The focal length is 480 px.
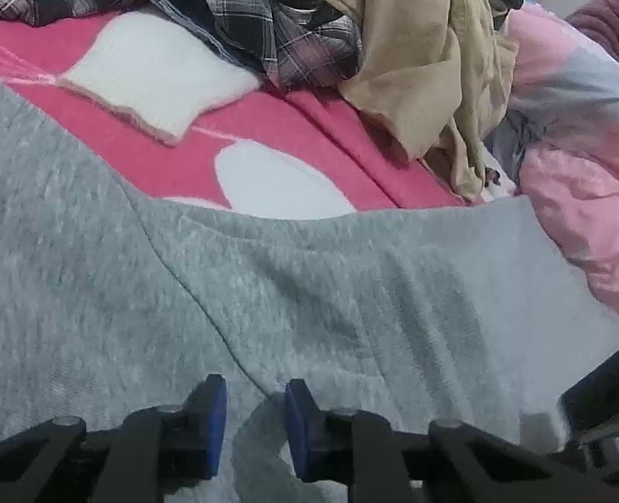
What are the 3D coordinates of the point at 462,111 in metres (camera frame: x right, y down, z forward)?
(0.151, -0.136, 0.433)

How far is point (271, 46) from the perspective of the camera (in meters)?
0.341

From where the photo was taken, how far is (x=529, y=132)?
25.03 inches

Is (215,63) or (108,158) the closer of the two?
(108,158)

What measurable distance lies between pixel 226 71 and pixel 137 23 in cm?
7.5

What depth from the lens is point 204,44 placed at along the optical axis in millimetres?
328

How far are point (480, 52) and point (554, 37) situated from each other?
25.3 cm

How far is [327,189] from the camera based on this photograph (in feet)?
1.066

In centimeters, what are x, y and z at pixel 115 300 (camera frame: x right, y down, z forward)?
(-5.2, 1.3, 12.1)

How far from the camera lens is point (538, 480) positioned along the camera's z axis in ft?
0.216

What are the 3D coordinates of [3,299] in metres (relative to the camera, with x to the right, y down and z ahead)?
(-0.074, 0.011, 0.098)

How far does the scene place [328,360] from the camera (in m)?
0.164

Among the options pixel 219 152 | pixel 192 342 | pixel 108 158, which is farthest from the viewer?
pixel 219 152

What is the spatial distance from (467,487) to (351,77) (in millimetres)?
376

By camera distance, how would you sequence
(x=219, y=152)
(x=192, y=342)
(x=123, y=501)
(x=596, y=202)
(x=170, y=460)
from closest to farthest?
(x=123, y=501) < (x=170, y=460) < (x=192, y=342) < (x=219, y=152) < (x=596, y=202)

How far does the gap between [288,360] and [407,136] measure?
0.957 ft

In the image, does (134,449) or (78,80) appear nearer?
(134,449)

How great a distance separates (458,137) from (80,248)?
39.4 cm

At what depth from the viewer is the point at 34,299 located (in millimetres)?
104

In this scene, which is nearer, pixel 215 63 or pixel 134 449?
pixel 134 449

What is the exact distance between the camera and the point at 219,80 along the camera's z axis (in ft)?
1.031

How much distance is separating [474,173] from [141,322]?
1.375 feet

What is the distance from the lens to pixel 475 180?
1.532 feet
